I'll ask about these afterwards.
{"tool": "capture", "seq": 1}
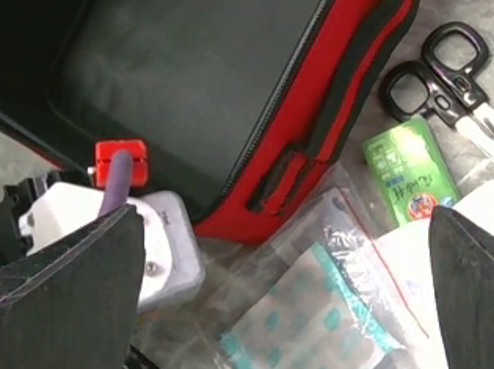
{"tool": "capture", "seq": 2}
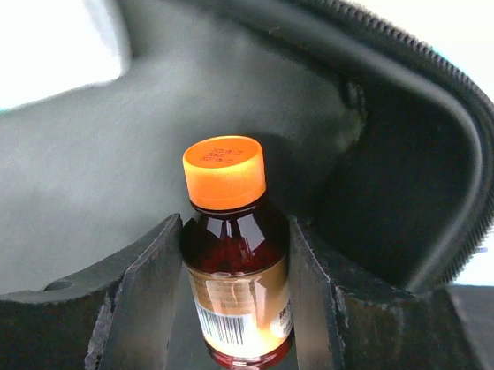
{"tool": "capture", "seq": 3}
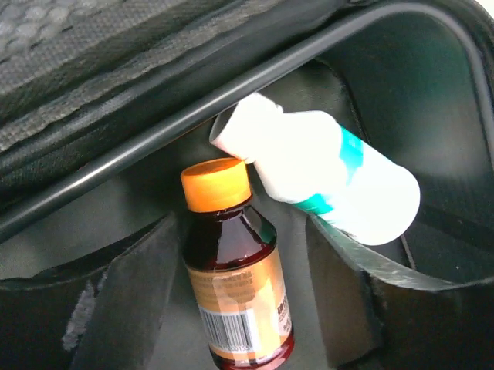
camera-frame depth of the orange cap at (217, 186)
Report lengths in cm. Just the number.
12.0

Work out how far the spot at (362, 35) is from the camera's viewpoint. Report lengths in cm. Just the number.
11.5

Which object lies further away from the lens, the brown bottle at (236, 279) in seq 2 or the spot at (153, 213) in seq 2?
spot at (153, 213) in seq 2

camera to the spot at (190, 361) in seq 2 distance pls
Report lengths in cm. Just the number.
22.9

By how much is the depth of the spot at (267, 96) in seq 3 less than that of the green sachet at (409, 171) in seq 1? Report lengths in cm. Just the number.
14.6

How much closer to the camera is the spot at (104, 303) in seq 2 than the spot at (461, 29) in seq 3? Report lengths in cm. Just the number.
2.4

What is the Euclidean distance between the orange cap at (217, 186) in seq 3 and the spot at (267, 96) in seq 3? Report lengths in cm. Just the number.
6.6

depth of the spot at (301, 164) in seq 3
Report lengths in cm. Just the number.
12.4

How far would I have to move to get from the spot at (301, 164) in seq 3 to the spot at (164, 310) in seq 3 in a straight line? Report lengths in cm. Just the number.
8.4

